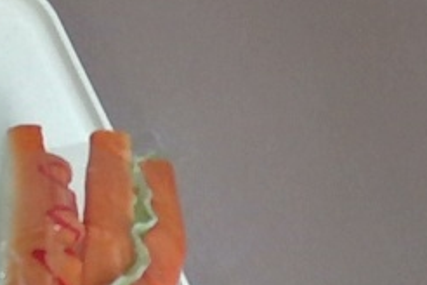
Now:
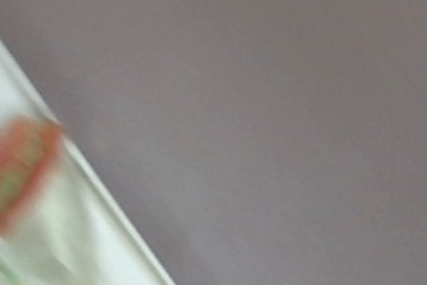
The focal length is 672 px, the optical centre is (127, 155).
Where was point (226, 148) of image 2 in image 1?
[287, 208]
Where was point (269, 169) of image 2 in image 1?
[326, 237]
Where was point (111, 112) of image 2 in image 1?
[178, 150]
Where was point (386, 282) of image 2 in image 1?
out of view
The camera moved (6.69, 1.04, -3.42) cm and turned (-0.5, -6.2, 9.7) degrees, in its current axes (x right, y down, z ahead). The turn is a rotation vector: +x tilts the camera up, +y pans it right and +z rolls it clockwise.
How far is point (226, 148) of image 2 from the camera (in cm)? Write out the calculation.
In image 1: (287, 208)
Lens distortion: small
Corrected for the turn = (287, 208) rotated by (0.5, 6.2, -9.7) degrees = (372, 169)
Disparity in x = 372 - 226 = 146 px
Pixels from centre = 372 - 127 = 245 px
Depth = (focal length · move right - pixels from centre · move ahead) / disparity = (672 · 6.69 - 245 · (-3.42)) / 146 = (4495.68 - (-837.9)) / 146 = 5333.58 / 146 = 36.5 cm
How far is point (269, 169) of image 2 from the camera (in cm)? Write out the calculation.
In image 1: (326, 237)
Lens distortion: small
Corrected for the turn = (326, 237) rotated by (0.5, 6.2, -9.7) degrees = (419, 192)
Disparity in x = 419 - 269 = 150 px
Pixels from centre = 419 - 127 = 292 px
Depth = (focal length · move right - pixels from centre · move ahead) / disparity = (672 · 6.69 - 292 · (-3.42)) / 150 = (4495.68 - (-998.64)) / 150 = 5494.32 / 150 = 36.6 cm
